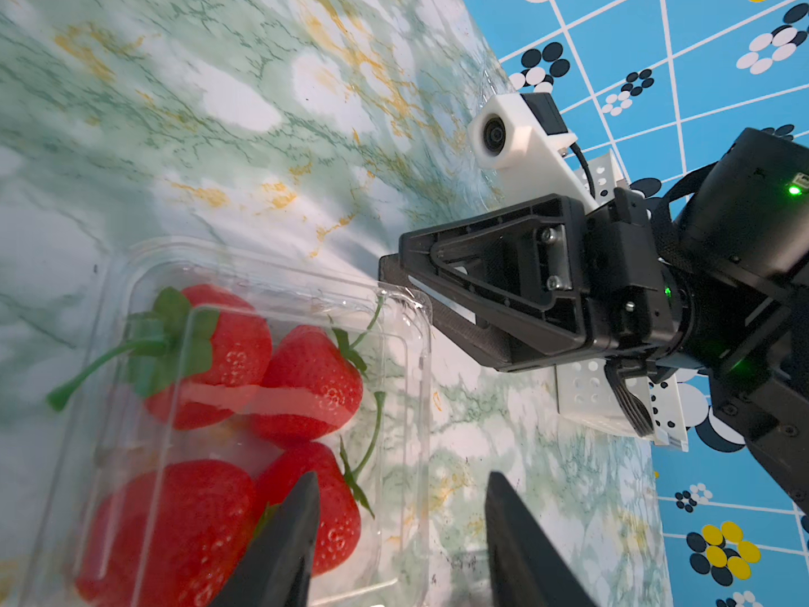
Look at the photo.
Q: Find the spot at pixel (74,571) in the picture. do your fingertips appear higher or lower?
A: higher
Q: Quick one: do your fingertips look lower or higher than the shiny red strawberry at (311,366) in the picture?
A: lower
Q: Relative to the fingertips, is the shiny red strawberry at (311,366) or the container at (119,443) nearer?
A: the shiny red strawberry
